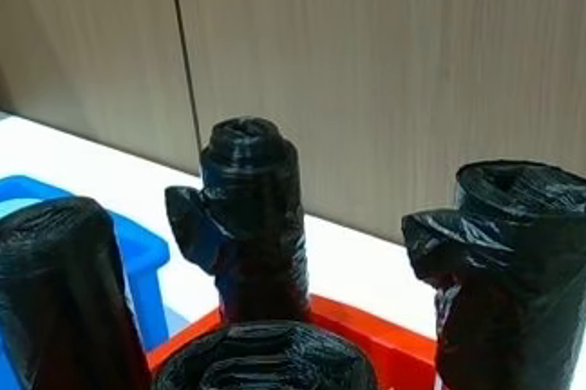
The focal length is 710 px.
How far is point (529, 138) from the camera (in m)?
0.40
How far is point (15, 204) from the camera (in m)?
0.42
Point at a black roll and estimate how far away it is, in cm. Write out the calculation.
Pixel: (49, 273)
Edges: (20, 385), (143, 355)
Size in pixels = √((143 − 20)² + (385 − 355)²) = 127 px
Physical size ≈ 4.0 cm
Depth = focal length × physical size ÷ size in pixels = 710 × 4.0 ÷ 127 = 22.4 cm
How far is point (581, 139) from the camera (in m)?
0.38
